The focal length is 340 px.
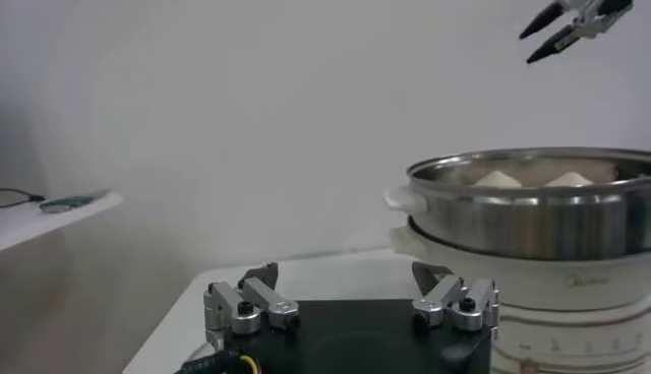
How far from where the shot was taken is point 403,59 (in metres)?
0.693

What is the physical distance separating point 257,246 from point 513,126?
24.83 inches

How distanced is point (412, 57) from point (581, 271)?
52.4cm

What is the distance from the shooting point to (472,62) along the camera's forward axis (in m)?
0.701

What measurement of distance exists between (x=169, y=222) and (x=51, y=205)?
0.250m

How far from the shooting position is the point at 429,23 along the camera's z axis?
2.235 ft

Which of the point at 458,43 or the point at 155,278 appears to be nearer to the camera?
the point at 458,43

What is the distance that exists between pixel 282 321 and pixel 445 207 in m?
0.267

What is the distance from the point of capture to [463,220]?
0.354 metres

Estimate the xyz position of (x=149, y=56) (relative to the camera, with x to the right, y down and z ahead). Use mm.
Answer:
(-366, -272, 674)

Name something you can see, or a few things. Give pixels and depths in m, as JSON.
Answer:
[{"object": "steamer", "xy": [529, 209], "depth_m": 0.311}]

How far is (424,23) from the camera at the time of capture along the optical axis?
0.681 metres

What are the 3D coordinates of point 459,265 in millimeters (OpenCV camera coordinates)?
(146, 85, 373)

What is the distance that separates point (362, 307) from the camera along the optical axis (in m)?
0.173

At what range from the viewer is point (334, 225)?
76.2 centimetres

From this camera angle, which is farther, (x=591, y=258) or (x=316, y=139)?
(x=316, y=139)

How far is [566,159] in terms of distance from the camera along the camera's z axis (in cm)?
50.6
